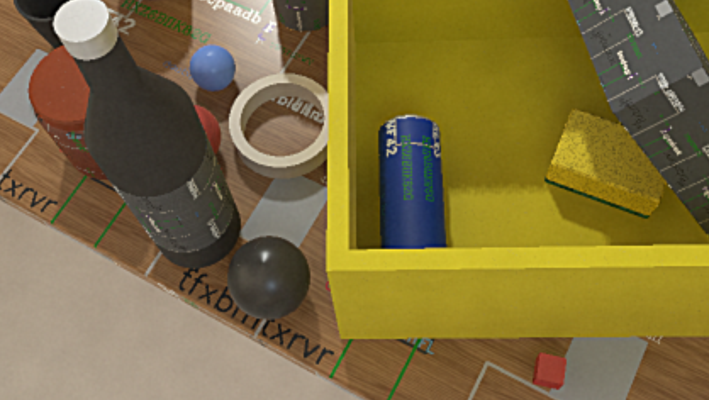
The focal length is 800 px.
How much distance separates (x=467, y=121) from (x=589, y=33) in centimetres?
19.4

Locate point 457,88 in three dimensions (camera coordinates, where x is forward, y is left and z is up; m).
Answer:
(0.745, -0.094, 0.103)

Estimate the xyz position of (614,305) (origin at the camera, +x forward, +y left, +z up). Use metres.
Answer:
(0.572, -0.181, -0.074)

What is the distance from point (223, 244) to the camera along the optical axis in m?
0.669

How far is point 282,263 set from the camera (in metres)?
0.617

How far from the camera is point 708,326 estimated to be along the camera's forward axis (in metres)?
0.621

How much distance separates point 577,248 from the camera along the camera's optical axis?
502 mm

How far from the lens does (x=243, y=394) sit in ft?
5.017

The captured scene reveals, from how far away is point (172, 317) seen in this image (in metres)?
1.594

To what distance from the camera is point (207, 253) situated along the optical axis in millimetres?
662

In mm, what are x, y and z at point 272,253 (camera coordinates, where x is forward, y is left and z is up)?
(620, 64, -41)

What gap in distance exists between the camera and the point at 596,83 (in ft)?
2.433

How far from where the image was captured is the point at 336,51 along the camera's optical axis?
567 mm
